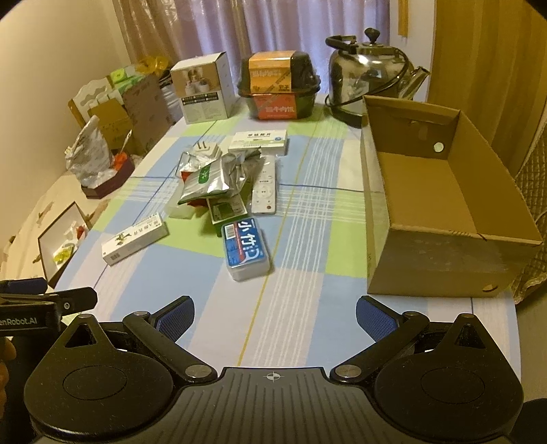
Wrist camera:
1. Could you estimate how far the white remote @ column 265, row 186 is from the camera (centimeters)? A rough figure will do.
44 cm from the camera.
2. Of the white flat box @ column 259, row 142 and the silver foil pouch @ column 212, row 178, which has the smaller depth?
The silver foil pouch, by the look of it.
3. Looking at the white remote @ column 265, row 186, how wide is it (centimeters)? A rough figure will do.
roughly 4 cm
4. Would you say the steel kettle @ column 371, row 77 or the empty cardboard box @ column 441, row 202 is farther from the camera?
The steel kettle is more distant.
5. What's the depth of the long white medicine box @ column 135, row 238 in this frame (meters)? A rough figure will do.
0.39 m from the camera.
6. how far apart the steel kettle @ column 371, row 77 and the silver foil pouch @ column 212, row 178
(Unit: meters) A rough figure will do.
I'd say 0.42 m.
